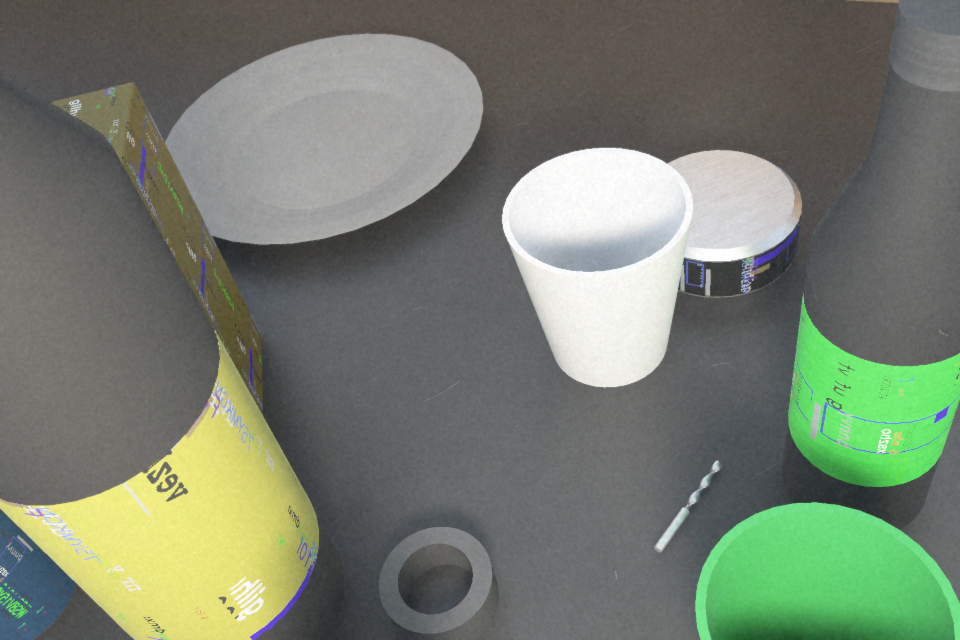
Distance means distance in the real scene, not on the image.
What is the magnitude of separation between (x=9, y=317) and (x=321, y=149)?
16.44 inches

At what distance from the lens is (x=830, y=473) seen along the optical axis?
15.05 inches

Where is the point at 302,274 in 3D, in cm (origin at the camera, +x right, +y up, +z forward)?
(-10.4, 2.7, 57.0)

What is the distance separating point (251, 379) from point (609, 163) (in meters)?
0.210

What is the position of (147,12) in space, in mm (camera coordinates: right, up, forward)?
(-280, 259, 816)

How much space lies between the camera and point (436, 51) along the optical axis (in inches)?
26.41

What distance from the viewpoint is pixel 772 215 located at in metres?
0.490

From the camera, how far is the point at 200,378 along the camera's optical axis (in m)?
0.303

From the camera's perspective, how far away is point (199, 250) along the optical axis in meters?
0.458

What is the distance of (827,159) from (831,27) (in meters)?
0.136

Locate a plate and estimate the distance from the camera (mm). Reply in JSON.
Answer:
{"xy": [325, 137], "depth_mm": 650}

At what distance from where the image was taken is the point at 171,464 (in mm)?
300

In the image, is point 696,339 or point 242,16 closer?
point 696,339

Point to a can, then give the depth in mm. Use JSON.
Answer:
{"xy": [737, 223], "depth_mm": 491}

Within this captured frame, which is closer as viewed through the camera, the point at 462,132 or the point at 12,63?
the point at 462,132

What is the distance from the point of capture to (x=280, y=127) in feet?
2.185

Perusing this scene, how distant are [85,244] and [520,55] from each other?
0.484 meters

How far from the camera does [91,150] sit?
26.1 cm

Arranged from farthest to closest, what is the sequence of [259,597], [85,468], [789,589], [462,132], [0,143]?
[462,132]
[259,597]
[789,589]
[85,468]
[0,143]
